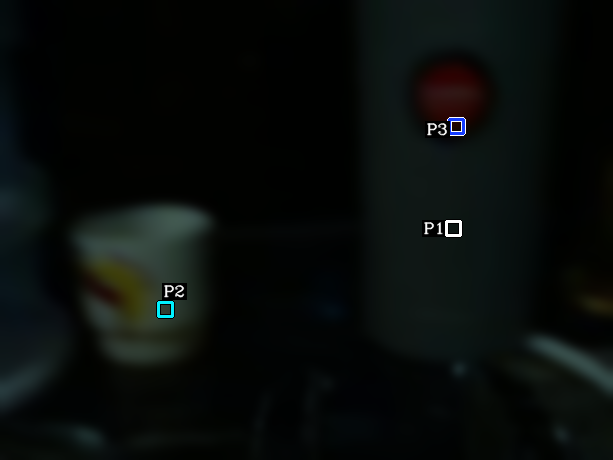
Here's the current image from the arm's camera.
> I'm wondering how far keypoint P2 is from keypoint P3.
20.2 cm.
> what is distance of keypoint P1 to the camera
43.8 cm.
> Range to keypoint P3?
41.9 cm.
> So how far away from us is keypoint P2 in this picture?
46.0 cm.
